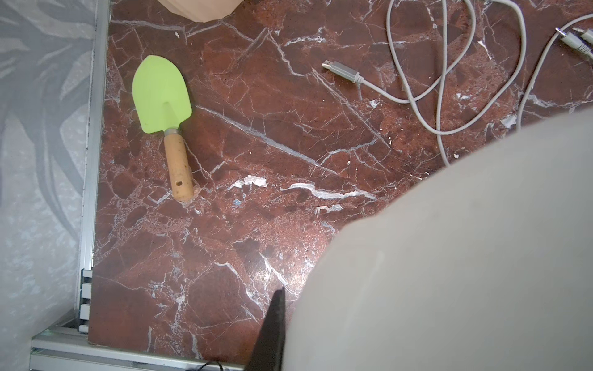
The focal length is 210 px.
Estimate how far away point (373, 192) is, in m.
0.275
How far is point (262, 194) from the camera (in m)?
0.282
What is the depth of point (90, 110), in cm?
34.2
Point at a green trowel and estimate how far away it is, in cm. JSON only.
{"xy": [159, 89], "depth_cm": 27.8}
